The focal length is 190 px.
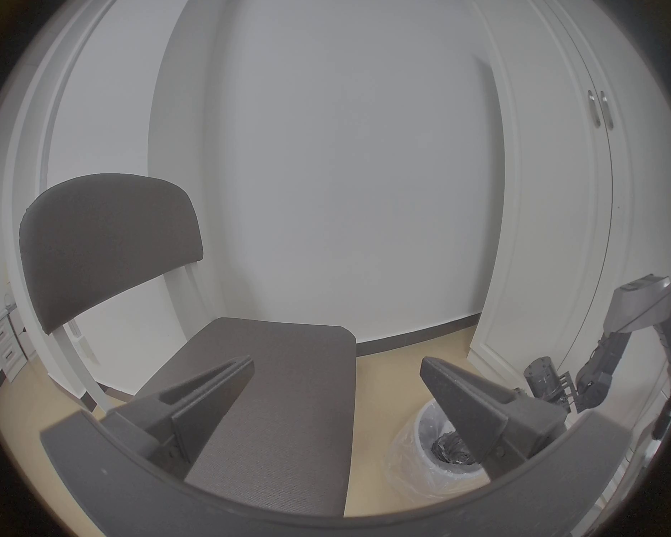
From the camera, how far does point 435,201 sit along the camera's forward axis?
686 mm

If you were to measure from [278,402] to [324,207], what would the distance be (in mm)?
571

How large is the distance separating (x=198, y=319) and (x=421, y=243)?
834mm

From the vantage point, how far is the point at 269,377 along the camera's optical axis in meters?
0.273

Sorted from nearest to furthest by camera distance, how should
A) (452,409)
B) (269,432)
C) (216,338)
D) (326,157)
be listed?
(452,409), (269,432), (216,338), (326,157)

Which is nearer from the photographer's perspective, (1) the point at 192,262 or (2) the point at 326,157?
(1) the point at 192,262

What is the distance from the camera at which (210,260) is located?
22.69 inches

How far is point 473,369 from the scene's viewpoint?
0.682 meters

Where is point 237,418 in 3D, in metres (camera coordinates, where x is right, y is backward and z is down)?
(-0.137, -0.195, 0.210)

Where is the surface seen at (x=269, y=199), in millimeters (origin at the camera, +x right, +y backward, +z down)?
(-222, -582, -233)

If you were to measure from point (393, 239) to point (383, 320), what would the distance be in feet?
1.230

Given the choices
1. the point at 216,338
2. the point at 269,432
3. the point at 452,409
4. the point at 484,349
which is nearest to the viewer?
the point at 452,409

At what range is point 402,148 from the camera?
0.597 m

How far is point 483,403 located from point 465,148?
38.43 inches

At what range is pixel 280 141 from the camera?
1.724 feet

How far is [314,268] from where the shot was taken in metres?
0.688

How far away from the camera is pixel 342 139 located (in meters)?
0.556

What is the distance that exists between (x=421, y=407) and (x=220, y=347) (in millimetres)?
725

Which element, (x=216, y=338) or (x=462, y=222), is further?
(x=462, y=222)

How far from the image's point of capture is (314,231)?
2.115 feet

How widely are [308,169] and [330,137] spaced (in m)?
0.136

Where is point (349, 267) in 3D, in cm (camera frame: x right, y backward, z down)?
(5.3, -71.2, -0.3)

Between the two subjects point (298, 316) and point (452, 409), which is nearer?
point (452, 409)
